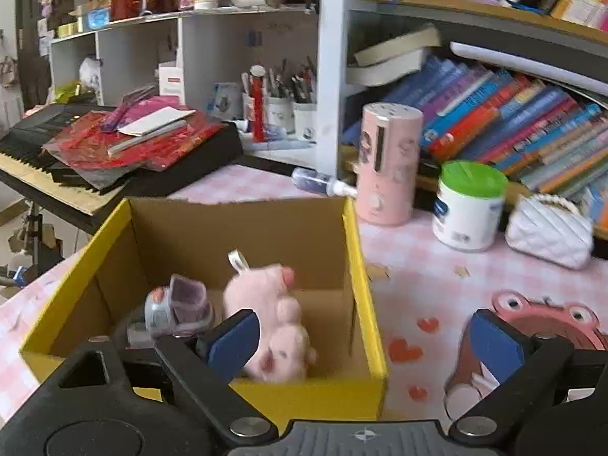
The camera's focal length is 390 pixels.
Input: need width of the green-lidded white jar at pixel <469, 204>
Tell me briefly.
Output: Approximately 92 mm.
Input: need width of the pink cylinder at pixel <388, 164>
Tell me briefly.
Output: Approximately 84 mm.
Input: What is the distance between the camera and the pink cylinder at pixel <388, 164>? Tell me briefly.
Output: 507 mm or so.
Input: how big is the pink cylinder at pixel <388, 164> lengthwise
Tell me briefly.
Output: Probably 174 mm.
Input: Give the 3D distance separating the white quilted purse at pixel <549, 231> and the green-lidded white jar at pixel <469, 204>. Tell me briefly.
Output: Straight line: 120 mm.
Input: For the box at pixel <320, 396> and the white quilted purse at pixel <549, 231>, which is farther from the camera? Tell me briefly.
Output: The white quilted purse is further away.
